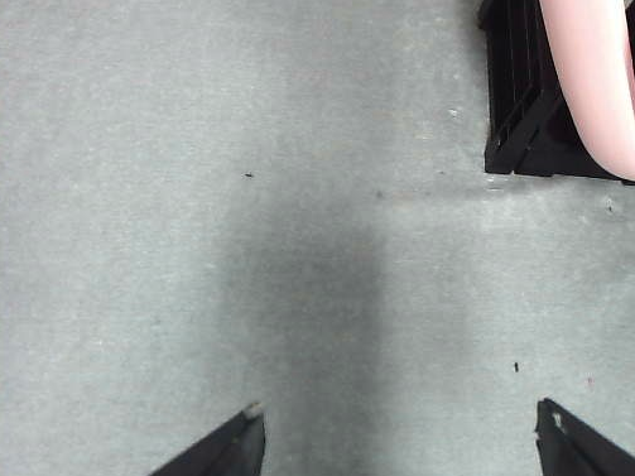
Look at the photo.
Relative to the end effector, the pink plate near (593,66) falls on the right.
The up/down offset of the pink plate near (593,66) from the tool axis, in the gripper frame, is 71 millimeters up.
